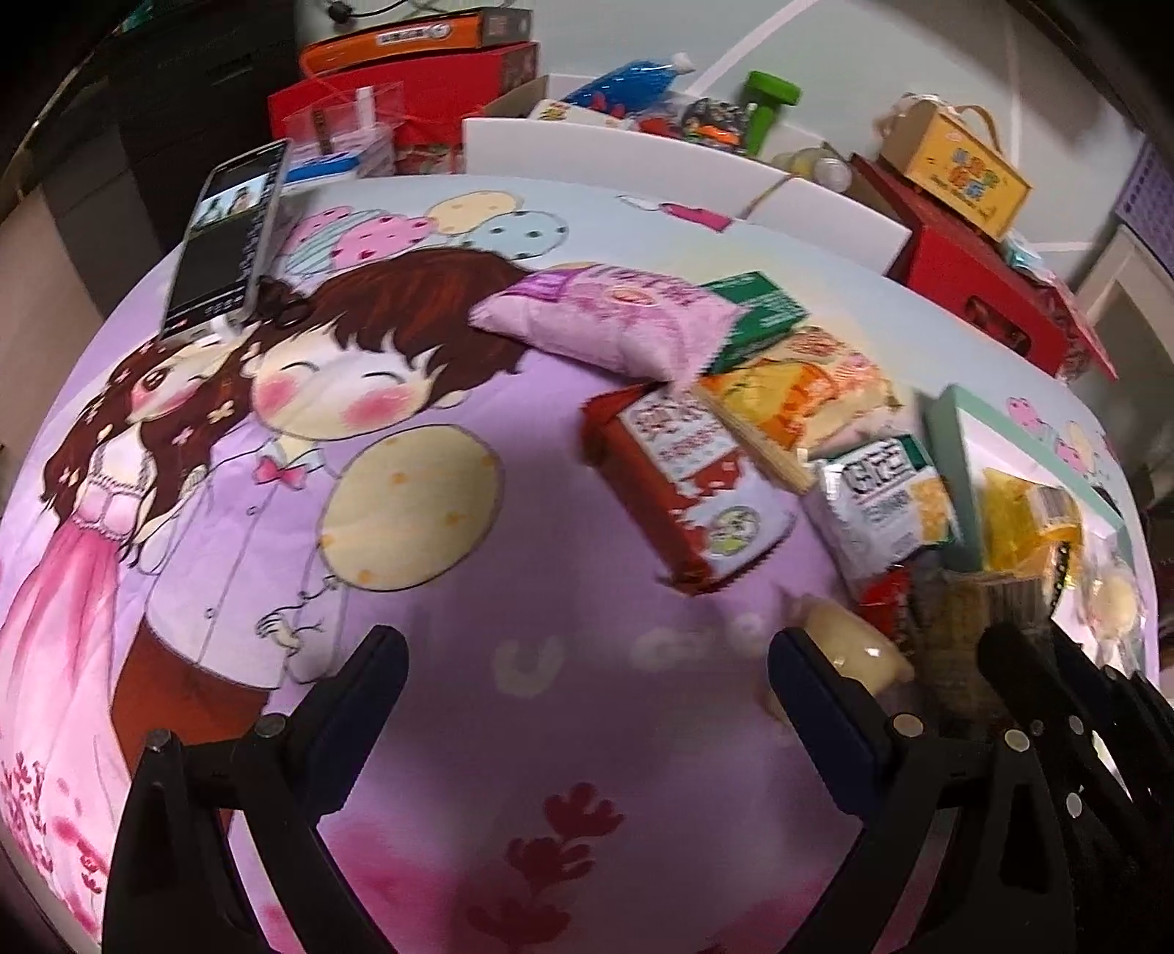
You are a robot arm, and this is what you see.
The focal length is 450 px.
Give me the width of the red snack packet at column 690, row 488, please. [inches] Close to 1.7 inches.
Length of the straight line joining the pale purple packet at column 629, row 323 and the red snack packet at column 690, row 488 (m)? approx 0.059 metres
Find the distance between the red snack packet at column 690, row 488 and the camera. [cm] Depth: 14.0 centimetres.
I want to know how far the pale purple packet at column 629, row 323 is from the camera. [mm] Somewhere near 142 millimetres.
